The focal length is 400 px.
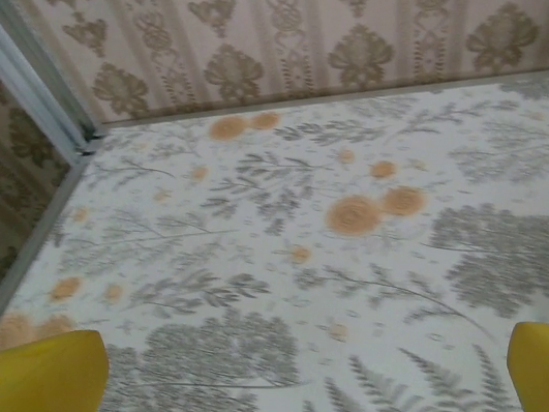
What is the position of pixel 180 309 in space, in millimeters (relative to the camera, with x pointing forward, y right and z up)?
(294, -67, -74)

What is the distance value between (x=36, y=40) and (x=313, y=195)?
0.347 metres

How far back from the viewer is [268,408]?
0.235 m

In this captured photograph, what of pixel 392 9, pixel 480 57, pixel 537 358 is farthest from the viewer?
pixel 480 57

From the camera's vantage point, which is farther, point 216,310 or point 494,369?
point 216,310

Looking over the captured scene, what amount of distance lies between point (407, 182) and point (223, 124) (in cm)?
20.6

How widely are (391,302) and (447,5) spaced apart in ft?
0.958

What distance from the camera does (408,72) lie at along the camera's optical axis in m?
0.426

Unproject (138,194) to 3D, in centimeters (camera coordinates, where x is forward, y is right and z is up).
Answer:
(38.7, -12.8, 1.1)

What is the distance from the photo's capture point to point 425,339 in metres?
0.239

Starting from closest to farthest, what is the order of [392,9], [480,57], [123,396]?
[123,396] → [392,9] → [480,57]

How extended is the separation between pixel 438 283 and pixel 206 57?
334 millimetres

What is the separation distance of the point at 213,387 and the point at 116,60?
0.370 metres

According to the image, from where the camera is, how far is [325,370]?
24.2 centimetres

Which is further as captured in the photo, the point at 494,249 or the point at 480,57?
the point at 480,57

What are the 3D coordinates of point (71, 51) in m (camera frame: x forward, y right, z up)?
(0.453, -0.224, 0.171)

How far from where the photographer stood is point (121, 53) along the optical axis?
448 millimetres

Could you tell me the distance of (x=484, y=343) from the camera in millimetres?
230

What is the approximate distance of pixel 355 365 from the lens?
0.239 m

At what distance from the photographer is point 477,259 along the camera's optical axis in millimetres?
265

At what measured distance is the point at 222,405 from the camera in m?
0.242

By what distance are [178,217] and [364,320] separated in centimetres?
18.3

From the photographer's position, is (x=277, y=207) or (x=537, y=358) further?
(x=277, y=207)
